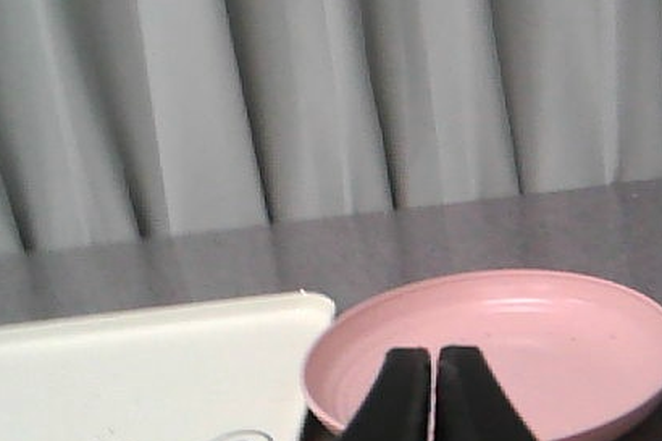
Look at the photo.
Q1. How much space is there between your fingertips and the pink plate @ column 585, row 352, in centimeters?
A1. Roughly 33.6 cm.

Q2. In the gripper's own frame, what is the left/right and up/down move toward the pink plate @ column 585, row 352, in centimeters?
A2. Right 8.7 cm, then down 16.3 cm.

